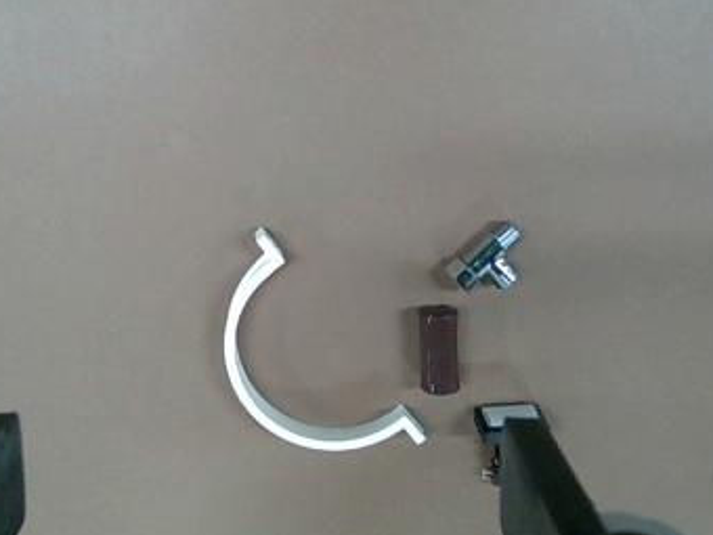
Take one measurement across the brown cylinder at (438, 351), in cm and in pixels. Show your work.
True span: about 6.5 cm
Edge pixels: (438, 305), (438, 393)
Span in pixels = 393 - 305 = 88 px
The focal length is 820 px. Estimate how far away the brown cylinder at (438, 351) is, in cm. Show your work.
Depth = focal length * true span / span in pixels = 820 * 6.5 / 88 = 60.6 cm
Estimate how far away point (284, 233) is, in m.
0.607
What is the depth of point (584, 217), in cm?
61.4
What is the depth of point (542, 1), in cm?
59.5
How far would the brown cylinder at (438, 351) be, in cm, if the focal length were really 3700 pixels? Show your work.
Depth = focal length * true span / span in pixels = 3700 * 6.5 / 88 = 273.3 cm
